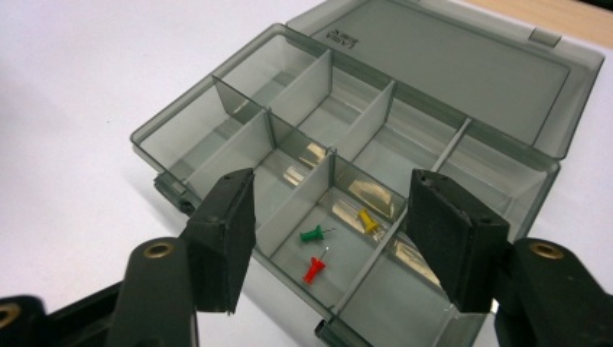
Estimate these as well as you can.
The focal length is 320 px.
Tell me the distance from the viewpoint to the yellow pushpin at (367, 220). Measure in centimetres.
18.8 centimetres
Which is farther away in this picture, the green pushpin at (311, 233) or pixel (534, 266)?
The green pushpin at (311, 233)
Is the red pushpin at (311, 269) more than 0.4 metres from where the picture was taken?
No
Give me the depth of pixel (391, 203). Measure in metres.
0.165 metres
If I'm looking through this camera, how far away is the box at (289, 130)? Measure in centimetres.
18.1 centimetres
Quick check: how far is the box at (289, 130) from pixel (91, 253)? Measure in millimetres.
141 millimetres
